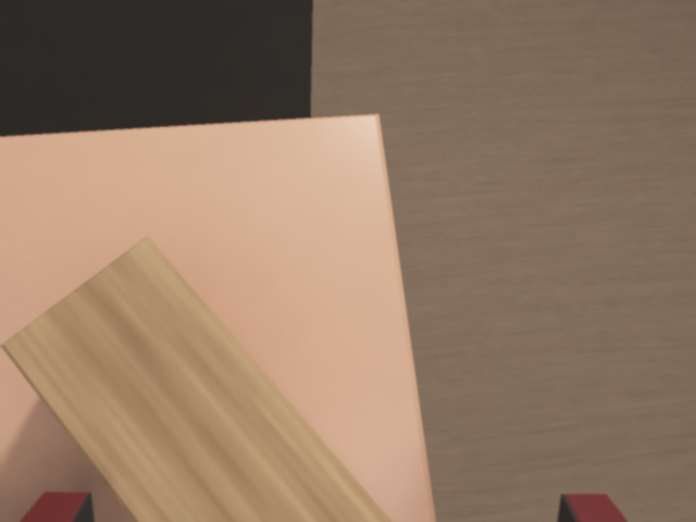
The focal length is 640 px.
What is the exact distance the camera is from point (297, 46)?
745mm

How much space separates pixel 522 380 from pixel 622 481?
23.3cm

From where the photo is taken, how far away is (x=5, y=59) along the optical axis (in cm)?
71.2

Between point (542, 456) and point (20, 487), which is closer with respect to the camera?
point (20, 487)

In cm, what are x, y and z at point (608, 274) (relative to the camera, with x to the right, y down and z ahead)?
(49.3, 2.6, 120.2)

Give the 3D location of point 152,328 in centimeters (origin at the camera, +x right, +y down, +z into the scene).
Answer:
(-5.4, 1.9, 17.4)

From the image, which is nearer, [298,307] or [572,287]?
[298,307]

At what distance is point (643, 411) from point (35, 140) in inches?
44.78

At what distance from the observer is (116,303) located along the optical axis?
0.176 metres

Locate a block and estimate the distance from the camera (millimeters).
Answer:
(178,406), 168 millimeters

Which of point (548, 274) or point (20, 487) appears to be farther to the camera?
point (548, 274)

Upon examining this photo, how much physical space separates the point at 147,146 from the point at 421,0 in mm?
1272

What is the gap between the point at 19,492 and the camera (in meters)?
0.197

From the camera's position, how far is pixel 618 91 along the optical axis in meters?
1.333

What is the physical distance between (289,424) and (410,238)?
3.417 ft

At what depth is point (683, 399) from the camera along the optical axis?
1135 millimetres

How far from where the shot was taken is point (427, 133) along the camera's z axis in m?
1.272

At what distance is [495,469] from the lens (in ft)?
3.531
